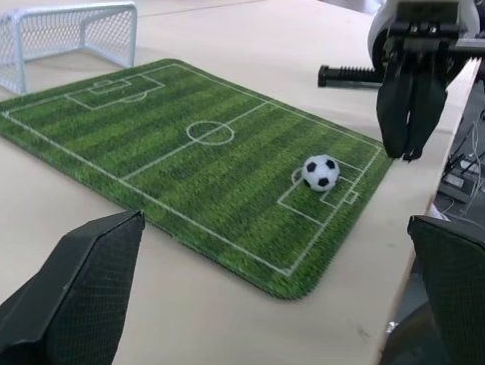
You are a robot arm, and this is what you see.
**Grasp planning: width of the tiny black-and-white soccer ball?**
0.9 inches

